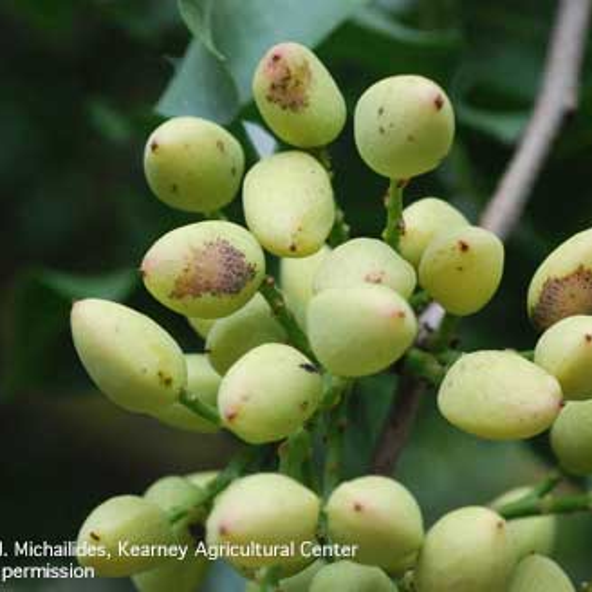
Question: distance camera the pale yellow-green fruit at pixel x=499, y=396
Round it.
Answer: 36 cm.

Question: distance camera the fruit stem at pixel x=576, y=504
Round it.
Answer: 39 cm.

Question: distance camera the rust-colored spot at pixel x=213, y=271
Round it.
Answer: 37 cm.

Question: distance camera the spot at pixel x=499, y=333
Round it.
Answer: 54 cm.

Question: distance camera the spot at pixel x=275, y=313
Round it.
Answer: 38 cm.

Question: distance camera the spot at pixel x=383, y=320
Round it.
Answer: 35 cm.

